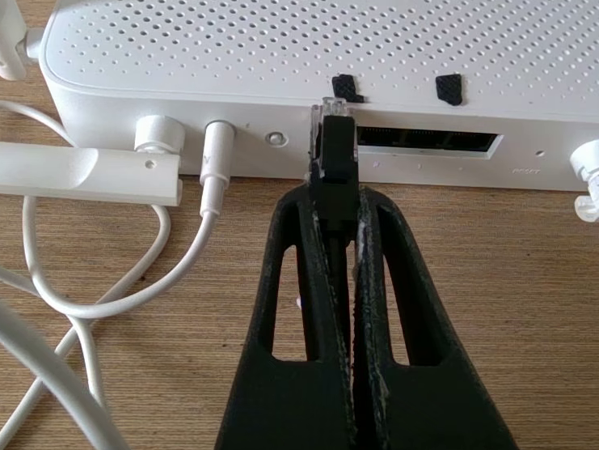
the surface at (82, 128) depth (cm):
15.3
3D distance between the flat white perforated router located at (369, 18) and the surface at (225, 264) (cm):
8.8
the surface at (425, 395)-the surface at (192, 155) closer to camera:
surface at (425, 395)
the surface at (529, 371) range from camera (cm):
14.6
